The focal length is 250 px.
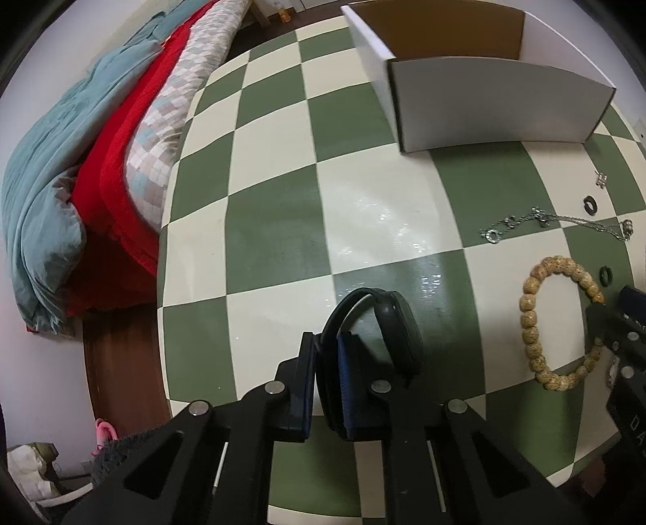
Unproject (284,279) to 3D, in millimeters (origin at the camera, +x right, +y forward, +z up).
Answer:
(-25, 150, -3)

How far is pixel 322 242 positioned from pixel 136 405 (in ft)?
4.11

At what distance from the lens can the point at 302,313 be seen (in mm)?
142

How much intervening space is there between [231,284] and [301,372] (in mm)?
95

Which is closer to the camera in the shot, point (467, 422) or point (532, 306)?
point (467, 422)

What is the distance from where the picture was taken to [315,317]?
5.47 inches

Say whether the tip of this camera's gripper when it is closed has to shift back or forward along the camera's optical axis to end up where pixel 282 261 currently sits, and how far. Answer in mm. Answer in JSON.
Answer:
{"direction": "forward", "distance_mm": 22}

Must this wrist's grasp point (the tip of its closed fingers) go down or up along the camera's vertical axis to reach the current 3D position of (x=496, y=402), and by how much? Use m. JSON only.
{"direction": "down", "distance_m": 0.034}

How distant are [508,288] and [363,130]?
0.459ft

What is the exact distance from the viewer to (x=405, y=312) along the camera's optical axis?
11.3cm

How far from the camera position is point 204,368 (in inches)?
6.16

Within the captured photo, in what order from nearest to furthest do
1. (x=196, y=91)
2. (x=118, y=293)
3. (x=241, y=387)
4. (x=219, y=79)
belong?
1. (x=241, y=387)
2. (x=219, y=79)
3. (x=196, y=91)
4. (x=118, y=293)

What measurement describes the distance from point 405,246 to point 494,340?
7.2 cm

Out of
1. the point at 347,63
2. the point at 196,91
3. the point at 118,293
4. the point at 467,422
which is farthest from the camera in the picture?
the point at 118,293

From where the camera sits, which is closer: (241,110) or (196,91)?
(241,110)

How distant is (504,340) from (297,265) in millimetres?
128

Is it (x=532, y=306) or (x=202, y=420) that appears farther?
(x=532, y=306)

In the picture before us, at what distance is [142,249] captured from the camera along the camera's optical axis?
0.32 metres

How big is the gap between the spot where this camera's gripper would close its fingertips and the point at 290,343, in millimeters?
23

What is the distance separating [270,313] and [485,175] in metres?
0.16

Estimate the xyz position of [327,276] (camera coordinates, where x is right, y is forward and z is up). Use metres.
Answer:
(0.001, 0.141, -0.001)

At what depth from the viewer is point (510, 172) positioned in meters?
0.12

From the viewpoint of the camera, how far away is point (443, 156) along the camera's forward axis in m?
0.13

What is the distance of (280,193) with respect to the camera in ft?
0.54

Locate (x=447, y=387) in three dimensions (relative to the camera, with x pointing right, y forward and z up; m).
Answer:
(0.064, 0.108, -0.059)

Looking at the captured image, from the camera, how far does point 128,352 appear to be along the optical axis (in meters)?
0.84

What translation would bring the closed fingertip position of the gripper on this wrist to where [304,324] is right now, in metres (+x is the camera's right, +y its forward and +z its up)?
(-0.012, 0.010, 0.006)
